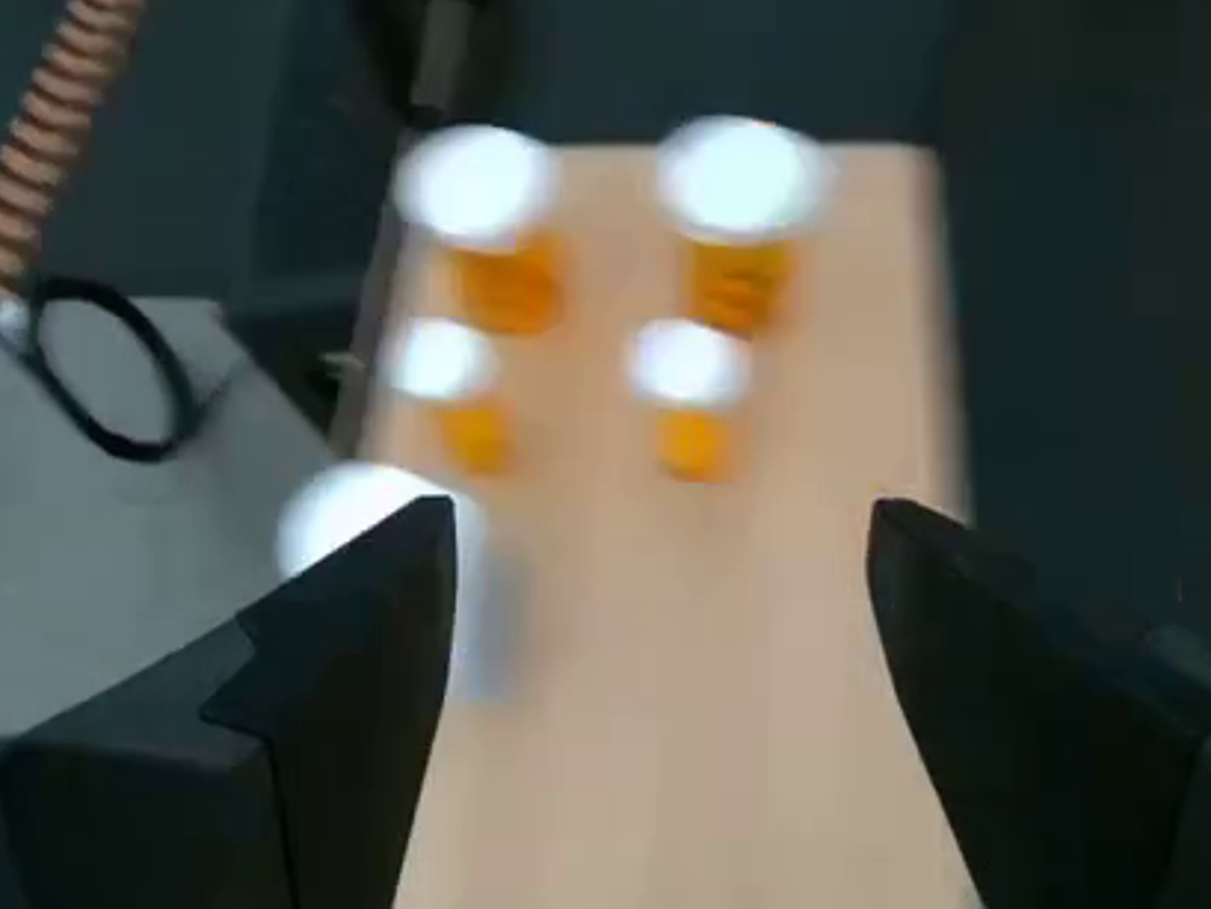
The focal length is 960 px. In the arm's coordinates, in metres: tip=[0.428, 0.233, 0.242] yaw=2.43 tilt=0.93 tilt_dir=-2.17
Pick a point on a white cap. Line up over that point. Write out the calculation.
White cap: at (744, 173)
Spot straight below the gripper: (715, 819)
Offset right in the picture ~ 0.026 m
Offset up in the picture ~ 0.173 m
Picture right, in the arm's axes = (cos(yaw), sin(yaw)) = (cos(2.43), sin(2.43)) = (-0.757, 0.653)
Picture up, in the arm's axes = (-sin(yaw), cos(yaw)) = (-0.653, -0.757)
Move = offset right * picture right + offset up * picture up = 0.026 * (-0.757, 0.653) + 0.173 * (-0.653, -0.757) = (-0.133, -0.114) m
Goal = tip + move = (0.428, 0.233) + (-0.133, -0.114) = (0.295, 0.119) m
Distance to move = sqrt((-0.133)**2 + (-0.114)**2) = 0.175 m
Already lined up (within 0.02 m)? 0.175 >= 0.02, so no
